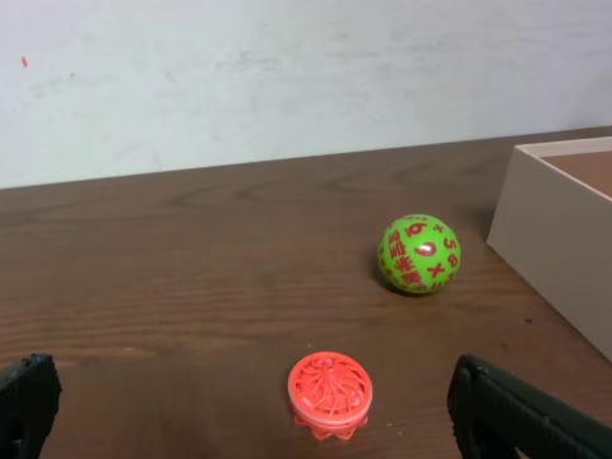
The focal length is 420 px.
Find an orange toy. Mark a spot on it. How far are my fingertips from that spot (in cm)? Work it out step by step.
Where the fingertips would meet: pixel (242, 376), depth ≈ 9.5 cm
Orange toy: pixel (329, 381), depth ≈ 26.0 cm
Forward = object depth - fingertip depth = 26.0 - 9.5 = 16.5 cm
Right of the fingertips ≈ 5.3 cm
Down from the fingertips ≈ 6.2 cm
Distance = √(forward² + right² + down²) = √(16.5² + 5.3² + 6.2²) = 18.4 cm
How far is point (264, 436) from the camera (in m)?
0.257
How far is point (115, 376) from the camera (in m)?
0.303
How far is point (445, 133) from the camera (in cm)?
61.7
